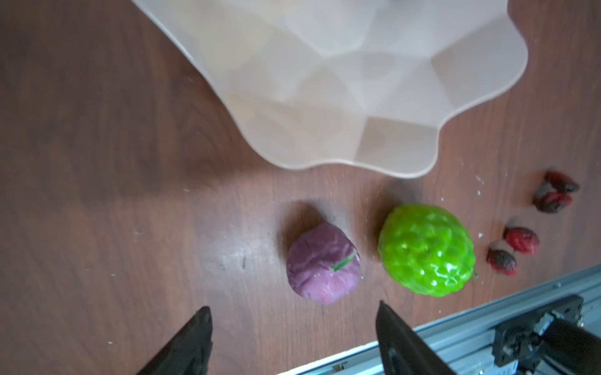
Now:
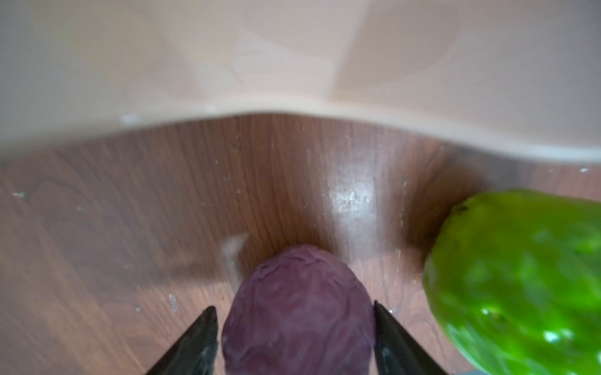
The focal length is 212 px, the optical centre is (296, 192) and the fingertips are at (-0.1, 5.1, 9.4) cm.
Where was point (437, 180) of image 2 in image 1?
[381, 198]
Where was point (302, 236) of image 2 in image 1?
[322, 221]
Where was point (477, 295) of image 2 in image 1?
[398, 241]
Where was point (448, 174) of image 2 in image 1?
[385, 196]
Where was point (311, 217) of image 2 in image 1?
[324, 214]
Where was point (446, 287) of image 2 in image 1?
[387, 242]
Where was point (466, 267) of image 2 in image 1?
[394, 232]
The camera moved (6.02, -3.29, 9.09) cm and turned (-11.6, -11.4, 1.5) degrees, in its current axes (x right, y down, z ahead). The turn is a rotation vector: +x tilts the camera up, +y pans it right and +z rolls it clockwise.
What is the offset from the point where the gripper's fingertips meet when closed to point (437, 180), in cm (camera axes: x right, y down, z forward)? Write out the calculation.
In image 1: (381, 198)
Lens distortion: small, but non-square pixels can throw off triangulation
Depth by eye ≈ 10.3 cm
Right of the camera = (x − centre x) × depth ÷ focal length = (437 − 296) × 10.3 ÷ 212 = 6.9 cm
Down from the camera = (y − centre y) × depth ÷ focal length = (180 − 192) × 10.3 ÷ 212 = -0.6 cm
Offset = (right, down, depth) − fingertips = (6.9, -0.6, 10.3) − (-0.1, 5.1, 9.4) = (7.0, -5.7, 0.9) cm
Between the fingers? no
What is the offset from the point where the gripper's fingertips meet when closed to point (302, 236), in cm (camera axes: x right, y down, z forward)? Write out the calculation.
In image 1: (322, 221)
Lens distortion: small
With the camera's turn undone = (322, 221) rotated by (11.6, 11.4, -1.5) degrees = (367, 177)
Parallax in x = 367 − 302 = 65 px
Pixels from centre = 367 − 296 = 71 px
Depth = (focal length × move right − pixels from centre × move ahead) ÷ parallax = (212 × 6.02 − 71 × 9.09) ÷ 65 = (1276.24 − 645.39) ÷ 65 = 630.85 ÷ 65 = 9.7 cm
Right of the camera = (x − centre x) × depth ÷ focal length = (302 − 296) × 9.7 ÷ 212 = 0.3 cm
Down from the camera = (y − centre y) × depth ÷ focal length = (236 − 192) × 9.7 ÷ 212 = 2.0 cm
Offset = (right, down, depth) − fingertips = (0.3, 2.0, 9.7) − (-0.1, 5.1, 9.4) = (0.4, -3.1, 0.3) cm
Between the fingers? no
